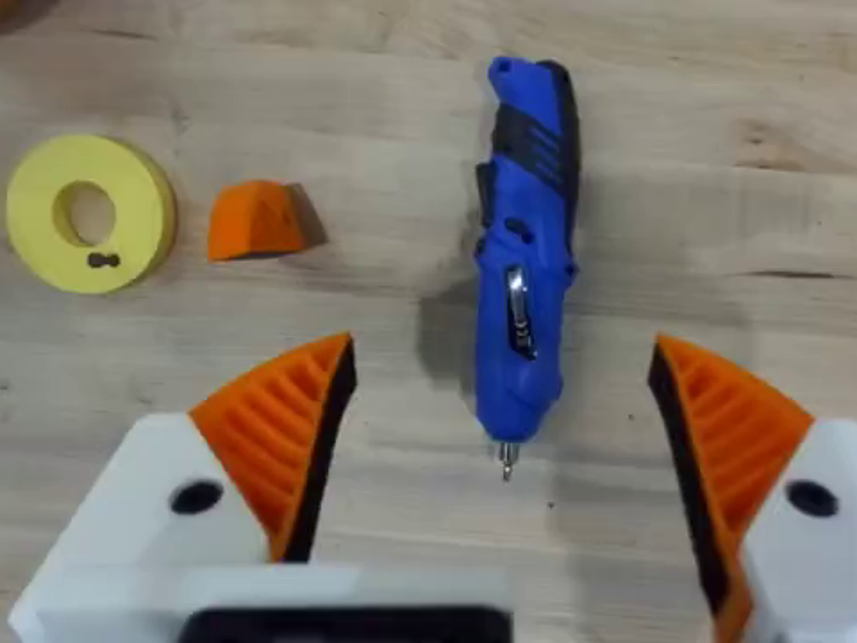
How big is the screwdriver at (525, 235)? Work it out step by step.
Real size ≈ 20.4 cm
Edge pixels: (518, 445), (532, 62)
Apparent size = √((532 - 518)² + (445 - 62)²) = 383 px
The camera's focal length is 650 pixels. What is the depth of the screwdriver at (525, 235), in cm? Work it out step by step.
Depth = focal length × real size / apparent size = 650 × 20.4 / 383 = 34.6 cm
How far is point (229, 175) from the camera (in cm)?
37.9
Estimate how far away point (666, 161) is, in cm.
37.6
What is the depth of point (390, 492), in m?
0.40
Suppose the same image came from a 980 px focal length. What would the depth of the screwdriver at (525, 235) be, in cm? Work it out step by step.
Depth = focal length × real size / apparent size = 980 × 20.4 / 383 = 52.2 cm
